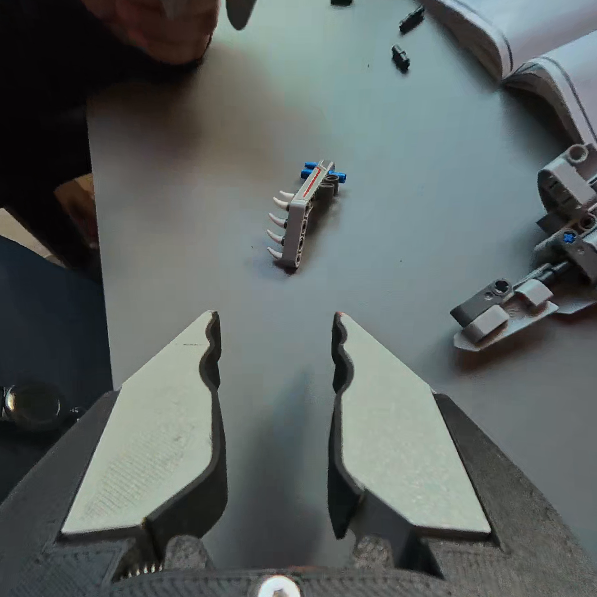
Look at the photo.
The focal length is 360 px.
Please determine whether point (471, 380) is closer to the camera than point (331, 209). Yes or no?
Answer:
yes
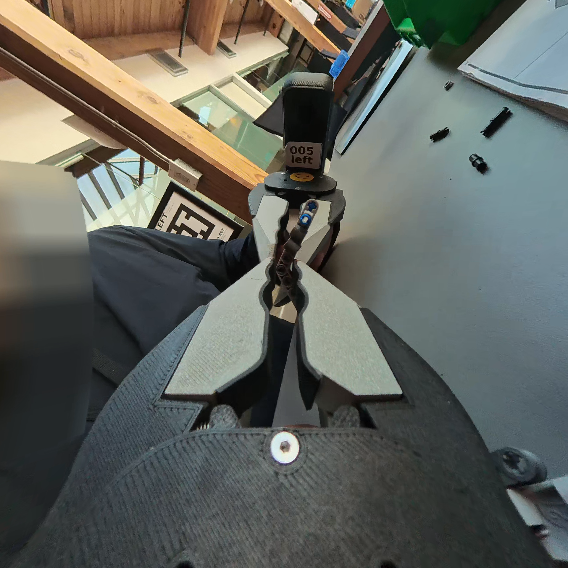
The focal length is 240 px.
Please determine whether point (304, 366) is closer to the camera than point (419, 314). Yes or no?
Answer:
yes
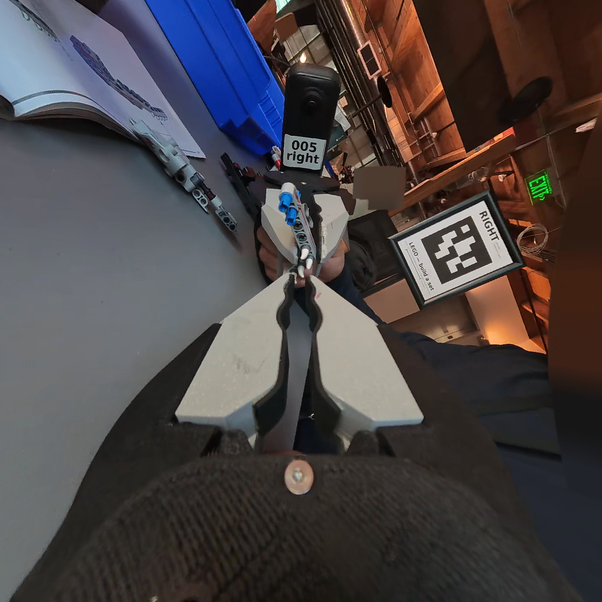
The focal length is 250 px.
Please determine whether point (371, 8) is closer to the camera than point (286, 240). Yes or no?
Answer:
no
